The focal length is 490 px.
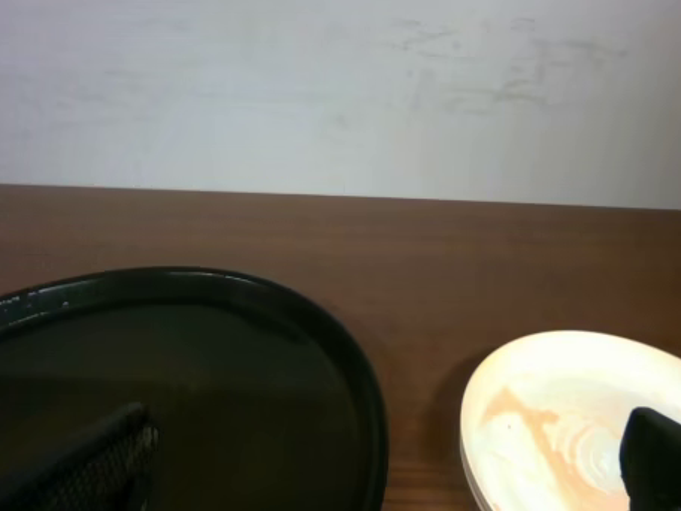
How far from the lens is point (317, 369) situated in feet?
1.16

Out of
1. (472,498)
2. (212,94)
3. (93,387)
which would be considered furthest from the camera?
(212,94)

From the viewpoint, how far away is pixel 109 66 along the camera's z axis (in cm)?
59.3

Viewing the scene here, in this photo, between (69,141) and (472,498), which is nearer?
(472,498)

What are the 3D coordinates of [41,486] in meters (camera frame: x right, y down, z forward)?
(-0.040, 0.031, 0.070)

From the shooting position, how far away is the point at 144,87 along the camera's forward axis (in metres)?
0.60

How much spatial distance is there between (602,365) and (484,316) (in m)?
0.11

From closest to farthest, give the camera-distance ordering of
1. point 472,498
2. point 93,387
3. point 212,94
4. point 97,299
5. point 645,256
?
point 472,498 < point 93,387 < point 97,299 < point 645,256 < point 212,94

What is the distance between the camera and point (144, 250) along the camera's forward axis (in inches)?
20.67

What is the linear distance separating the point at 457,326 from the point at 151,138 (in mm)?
456

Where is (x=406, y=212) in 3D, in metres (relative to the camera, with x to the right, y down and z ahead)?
(0.083, -0.053, 0.592)

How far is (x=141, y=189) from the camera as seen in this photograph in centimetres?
67.1

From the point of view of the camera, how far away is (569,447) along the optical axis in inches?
11.00

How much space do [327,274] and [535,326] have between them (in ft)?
0.65

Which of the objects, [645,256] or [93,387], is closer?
[93,387]

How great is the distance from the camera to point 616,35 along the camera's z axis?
51.3 centimetres

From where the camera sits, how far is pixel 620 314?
0.40 m

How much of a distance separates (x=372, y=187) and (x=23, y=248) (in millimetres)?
392

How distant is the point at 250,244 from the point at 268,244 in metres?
0.02

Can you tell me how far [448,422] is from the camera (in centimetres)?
30.9

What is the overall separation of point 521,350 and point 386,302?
0.450 ft

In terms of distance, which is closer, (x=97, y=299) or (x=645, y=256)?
(x=97, y=299)

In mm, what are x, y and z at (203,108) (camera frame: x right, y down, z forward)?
(-164, -179, 605)
